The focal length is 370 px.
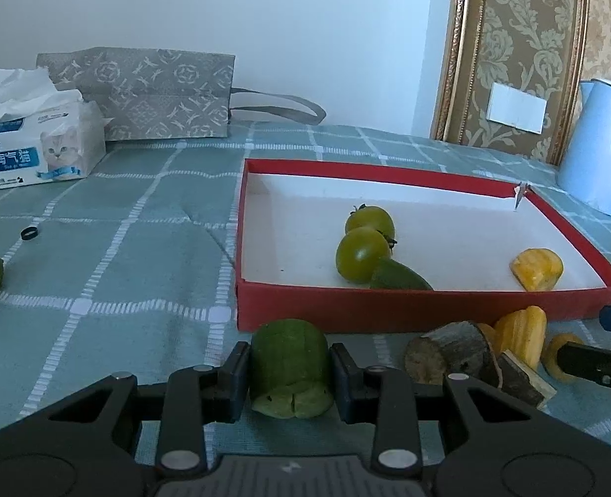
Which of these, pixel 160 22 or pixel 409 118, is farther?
pixel 409 118

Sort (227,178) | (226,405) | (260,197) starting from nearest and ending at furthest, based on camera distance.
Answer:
1. (226,405)
2. (260,197)
3. (227,178)

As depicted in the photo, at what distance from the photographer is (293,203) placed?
0.336 metres

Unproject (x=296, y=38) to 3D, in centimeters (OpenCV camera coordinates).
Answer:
(-1.6, -44.6, 69.8)

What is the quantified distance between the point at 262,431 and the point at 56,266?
191 millimetres

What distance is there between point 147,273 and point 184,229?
62mm

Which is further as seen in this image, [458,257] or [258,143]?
[258,143]

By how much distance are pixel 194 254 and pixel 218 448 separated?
0.494 ft

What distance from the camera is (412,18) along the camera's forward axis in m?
0.692

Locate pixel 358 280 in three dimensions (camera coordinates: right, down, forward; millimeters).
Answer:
(33, 20, 230)

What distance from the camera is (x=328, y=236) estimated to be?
0.293 metres

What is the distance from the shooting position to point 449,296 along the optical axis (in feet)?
0.633

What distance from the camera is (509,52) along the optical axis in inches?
25.91

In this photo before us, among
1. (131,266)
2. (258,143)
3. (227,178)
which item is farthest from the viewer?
(258,143)

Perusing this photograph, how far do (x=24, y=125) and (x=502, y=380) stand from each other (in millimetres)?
469

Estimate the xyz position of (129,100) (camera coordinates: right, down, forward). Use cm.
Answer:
(-23.5, -20.3, 43.2)

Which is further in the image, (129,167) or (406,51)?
(406,51)

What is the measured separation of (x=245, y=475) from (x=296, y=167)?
0.314 meters

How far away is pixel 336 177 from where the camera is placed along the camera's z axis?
1.165 feet

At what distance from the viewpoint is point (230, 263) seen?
0.253m

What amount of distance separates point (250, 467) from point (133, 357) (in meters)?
0.140

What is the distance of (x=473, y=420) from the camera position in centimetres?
6.8

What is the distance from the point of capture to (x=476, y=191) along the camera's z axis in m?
0.382
